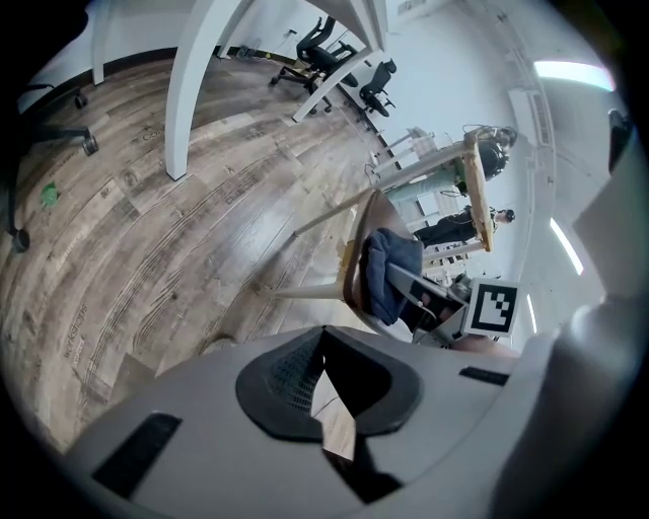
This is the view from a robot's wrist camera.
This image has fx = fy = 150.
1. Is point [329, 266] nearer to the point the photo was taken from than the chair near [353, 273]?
no
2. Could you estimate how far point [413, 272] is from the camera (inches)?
8.6 inches
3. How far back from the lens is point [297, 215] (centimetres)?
71.1 centimetres
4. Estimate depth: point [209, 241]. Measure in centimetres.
43.3 centimetres
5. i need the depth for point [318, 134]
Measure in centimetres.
104.5 centimetres
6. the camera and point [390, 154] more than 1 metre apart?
yes
